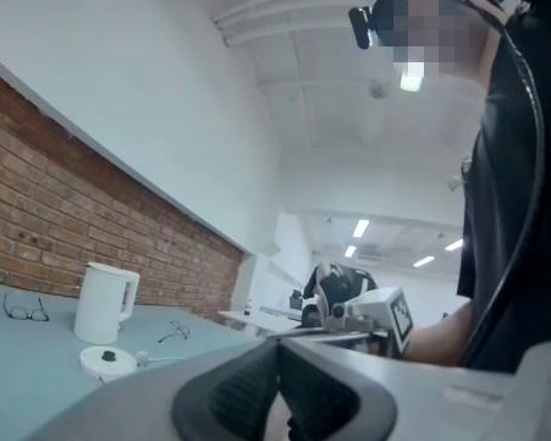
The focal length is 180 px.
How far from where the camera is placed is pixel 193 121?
1.098 m

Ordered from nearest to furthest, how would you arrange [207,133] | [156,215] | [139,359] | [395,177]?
[139,359] < [156,215] < [207,133] < [395,177]

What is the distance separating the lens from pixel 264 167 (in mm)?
2206

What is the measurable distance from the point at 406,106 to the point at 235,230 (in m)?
2.288

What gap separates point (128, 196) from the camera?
0.855m

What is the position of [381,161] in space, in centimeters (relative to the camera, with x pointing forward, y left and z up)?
(226.4, -139.7, 80.5)

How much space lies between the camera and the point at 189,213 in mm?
1209

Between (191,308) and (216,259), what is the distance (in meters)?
0.523

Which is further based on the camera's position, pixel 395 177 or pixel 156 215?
pixel 395 177

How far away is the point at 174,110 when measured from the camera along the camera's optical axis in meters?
0.939

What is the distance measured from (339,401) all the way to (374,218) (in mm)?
2334

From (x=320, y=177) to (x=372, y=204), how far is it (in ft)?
2.382

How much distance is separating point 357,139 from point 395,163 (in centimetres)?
58.6

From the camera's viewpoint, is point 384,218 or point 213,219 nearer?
point 213,219

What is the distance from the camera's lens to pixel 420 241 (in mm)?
4152

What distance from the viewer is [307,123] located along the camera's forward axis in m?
2.244

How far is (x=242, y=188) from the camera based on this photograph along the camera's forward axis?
177.3cm

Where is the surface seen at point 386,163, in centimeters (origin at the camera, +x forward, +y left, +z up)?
(224.2, -145.7, 78.9)

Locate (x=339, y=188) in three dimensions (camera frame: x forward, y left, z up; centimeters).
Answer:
(225.3, -78.6, 40.5)

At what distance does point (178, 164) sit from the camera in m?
1.030

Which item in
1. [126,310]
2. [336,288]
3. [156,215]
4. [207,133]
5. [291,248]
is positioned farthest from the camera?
[291,248]

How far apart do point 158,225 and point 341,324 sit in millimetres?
1203

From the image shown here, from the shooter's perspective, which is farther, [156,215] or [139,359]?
[156,215]
